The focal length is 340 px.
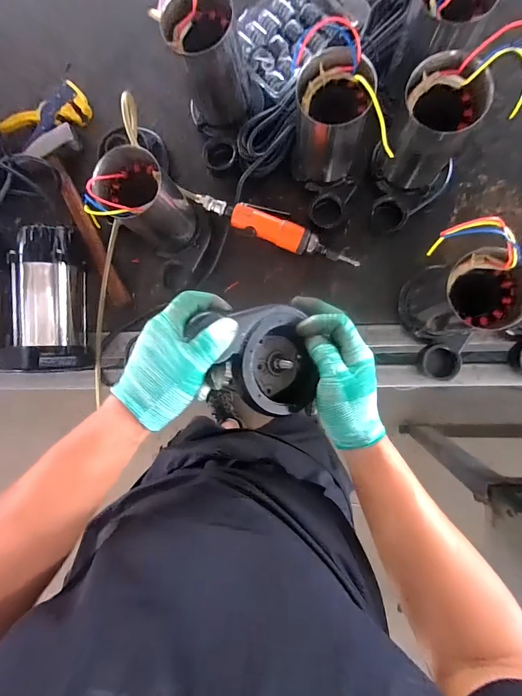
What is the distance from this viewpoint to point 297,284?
0.57 metres

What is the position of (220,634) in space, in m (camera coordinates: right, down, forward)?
(-0.024, 0.170, 0.201)

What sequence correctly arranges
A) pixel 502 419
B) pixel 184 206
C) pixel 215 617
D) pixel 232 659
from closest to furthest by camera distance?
pixel 232 659 → pixel 215 617 → pixel 184 206 → pixel 502 419

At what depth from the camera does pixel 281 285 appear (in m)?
0.57

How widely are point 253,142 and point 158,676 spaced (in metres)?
0.60

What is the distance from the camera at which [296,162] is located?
1.755ft

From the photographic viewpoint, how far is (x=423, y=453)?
116.8cm

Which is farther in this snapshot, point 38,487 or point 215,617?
point 38,487

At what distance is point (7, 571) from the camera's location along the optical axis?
271mm

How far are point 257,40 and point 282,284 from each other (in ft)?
1.28

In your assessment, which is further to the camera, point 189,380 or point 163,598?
point 189,380

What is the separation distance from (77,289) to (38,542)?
41.4 cm

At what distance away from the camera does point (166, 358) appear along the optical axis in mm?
300

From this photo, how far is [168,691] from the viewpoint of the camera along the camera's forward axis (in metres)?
0.17

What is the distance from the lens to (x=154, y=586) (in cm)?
22.9

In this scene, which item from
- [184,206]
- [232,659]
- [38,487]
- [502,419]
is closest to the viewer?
[232,659]

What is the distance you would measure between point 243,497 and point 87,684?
189 mm

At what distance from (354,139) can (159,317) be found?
35.2cm

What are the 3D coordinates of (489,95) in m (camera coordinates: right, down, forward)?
(0.251, -0.277, 0.373)

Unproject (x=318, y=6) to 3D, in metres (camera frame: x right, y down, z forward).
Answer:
(0.090, -0.535, 0.532)

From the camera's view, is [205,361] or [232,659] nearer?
[232,659]

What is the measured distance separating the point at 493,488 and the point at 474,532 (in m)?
0.42

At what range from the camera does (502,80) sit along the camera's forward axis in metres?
0.51
